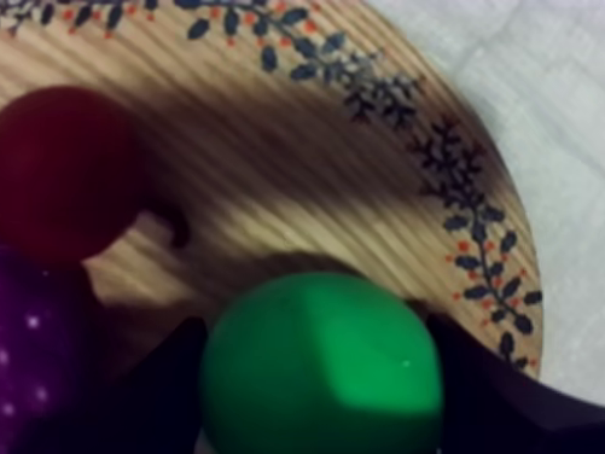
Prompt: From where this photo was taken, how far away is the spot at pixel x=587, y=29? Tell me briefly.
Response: Depth: 15.1 cm.

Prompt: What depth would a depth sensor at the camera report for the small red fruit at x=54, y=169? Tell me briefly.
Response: The small red fruit at x=54, y=169 sits about 10.7 cm away.

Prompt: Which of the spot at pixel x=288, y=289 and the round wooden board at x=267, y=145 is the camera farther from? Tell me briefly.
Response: The farther one is the round wooden board at x=267, y=145.

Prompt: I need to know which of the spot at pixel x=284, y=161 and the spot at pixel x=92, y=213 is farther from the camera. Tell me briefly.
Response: The spot at pixel x=284, y=161 sits farther back.

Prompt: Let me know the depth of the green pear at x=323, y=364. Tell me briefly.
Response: Maybe 9.7 cm.

